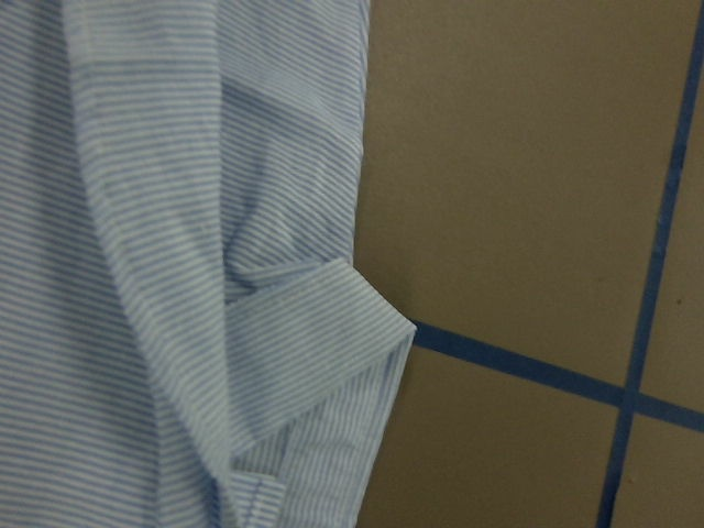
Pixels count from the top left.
Q: Work out how far the spot at pixel 572,34 is from the camera's viewpoint.
A: About 25.2 centimetres
Q: Work out how far the spot at pixel 127,400 is from the camera's viewpoint.
A: About 17.3 centimetres
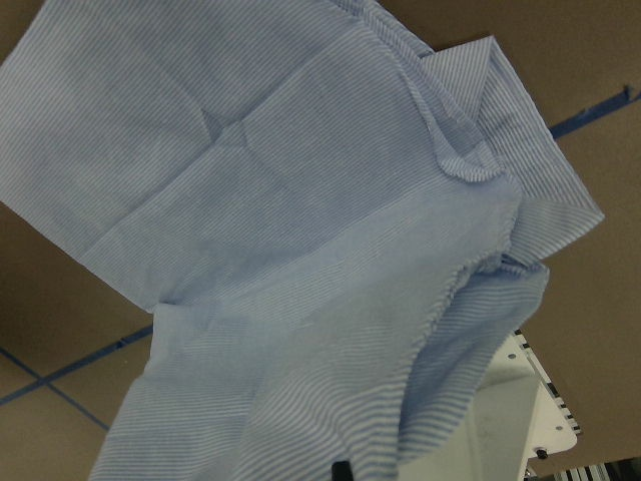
Q: Work out how far the spot at pixel 401,344 is from the camera's viewpoint.
A: About 19.7 centimetres
Q: Work out how far the spot at pixel 324,353 is from the camera's viewpoint.
A: About 21.6 centimetres
